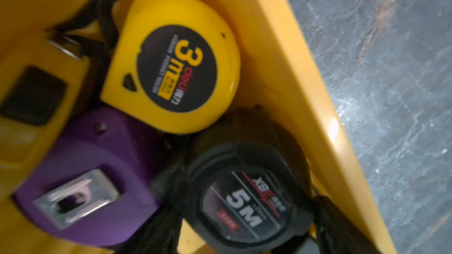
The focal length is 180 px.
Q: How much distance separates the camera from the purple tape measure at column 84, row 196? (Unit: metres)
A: ~0.082 m.
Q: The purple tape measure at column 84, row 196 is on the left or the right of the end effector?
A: Left.
